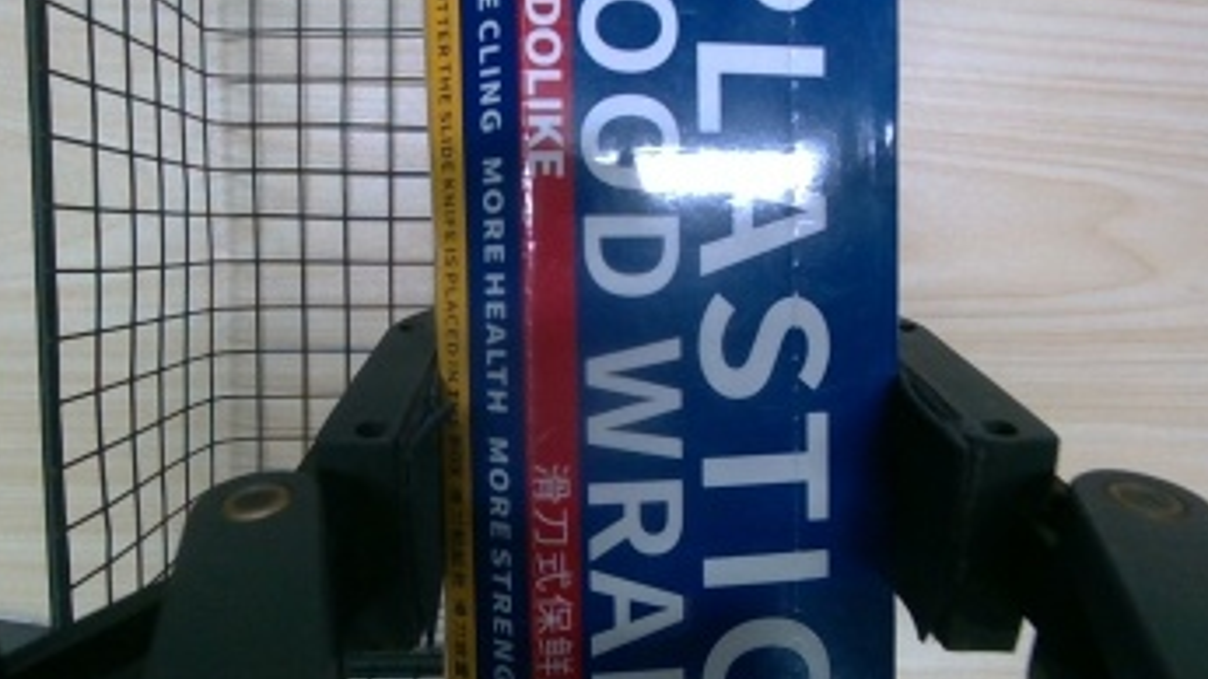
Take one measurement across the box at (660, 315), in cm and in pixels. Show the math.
Actual size ≈ 4.9 cm
Endpoints: (439, 315), (894, 315)
Size in the image = 894 − 439 = 455 px
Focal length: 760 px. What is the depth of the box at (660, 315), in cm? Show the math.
Depth = focal length × actual size ÷ size in the image = 760 × 4.9 ÷ 455 = 8.2 cm
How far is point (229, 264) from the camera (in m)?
0.219
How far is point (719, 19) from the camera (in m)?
0.078
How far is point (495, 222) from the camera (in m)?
0.077
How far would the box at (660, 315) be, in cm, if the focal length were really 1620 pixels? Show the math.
Depth = focal length × actual size ÷ size in the image = 1620 × 4.9 ÷ 455 = 17.4 cm
